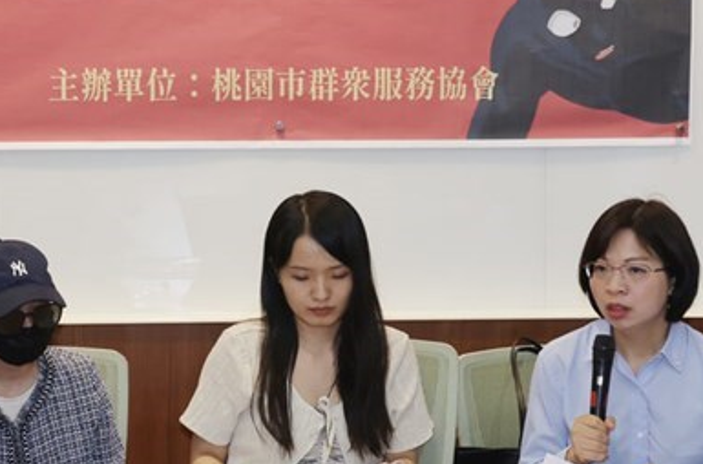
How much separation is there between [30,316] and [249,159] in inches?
53.0

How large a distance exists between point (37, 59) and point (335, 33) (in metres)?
0.87

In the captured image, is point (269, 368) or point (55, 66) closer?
point (269, 368)

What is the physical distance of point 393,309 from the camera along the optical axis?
4.35 m

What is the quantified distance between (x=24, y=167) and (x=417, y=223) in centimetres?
118

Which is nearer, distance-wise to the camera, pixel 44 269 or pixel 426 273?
pixel 44 269

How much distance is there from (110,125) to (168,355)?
0.70 metres

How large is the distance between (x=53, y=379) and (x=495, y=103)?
5.56ft

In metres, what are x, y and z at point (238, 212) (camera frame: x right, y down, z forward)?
(-0.34, -0.06, 4.28)

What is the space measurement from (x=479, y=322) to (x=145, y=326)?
38.8 inches

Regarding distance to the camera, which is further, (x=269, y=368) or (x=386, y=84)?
(x=386, y=84)

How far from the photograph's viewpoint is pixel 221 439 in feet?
10.7

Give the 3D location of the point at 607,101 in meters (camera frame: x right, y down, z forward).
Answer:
(0.76, -0.39, 4.28)

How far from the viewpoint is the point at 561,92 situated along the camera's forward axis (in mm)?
4264

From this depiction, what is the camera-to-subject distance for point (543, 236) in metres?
4.35

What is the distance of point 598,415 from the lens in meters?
2.98

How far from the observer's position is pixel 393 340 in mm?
3349

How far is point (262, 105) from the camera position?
4215 mm

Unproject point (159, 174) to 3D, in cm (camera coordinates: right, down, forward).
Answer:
(-57, -17, 425)

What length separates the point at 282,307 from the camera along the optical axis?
3.28 metres

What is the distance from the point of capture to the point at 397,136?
14.0ft
